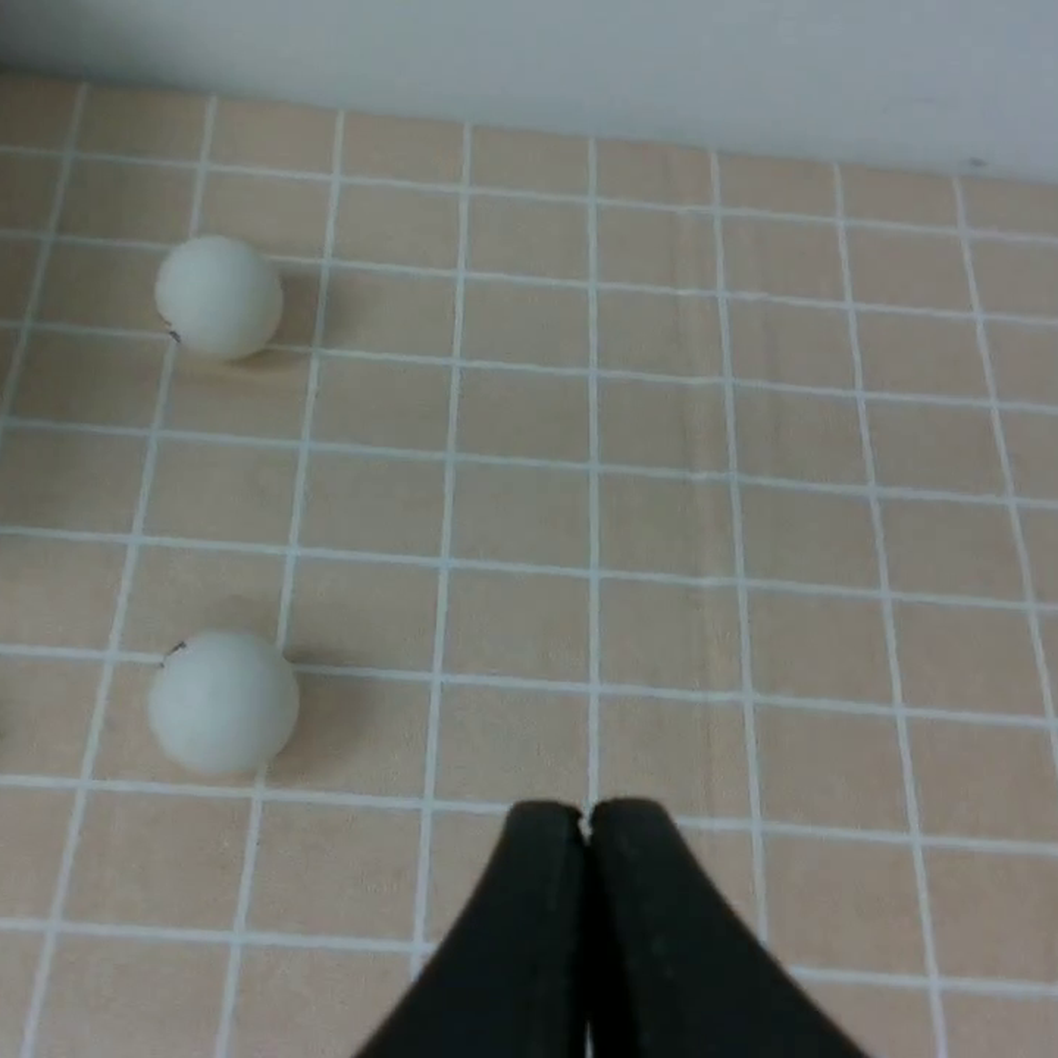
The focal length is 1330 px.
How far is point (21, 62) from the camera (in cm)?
51.0
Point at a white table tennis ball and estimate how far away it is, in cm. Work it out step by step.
Pixel: (215, 284)
Edges: (155, 297), (281, 297)
Span in the image = 281 - 155 = 126 px
True span ≈ 4.0 cm
Depth = focal length × true span / span in the image = 1330 × 4.0 / 126 = 42.2 cm
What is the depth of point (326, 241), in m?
0.482
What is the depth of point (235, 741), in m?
0.355
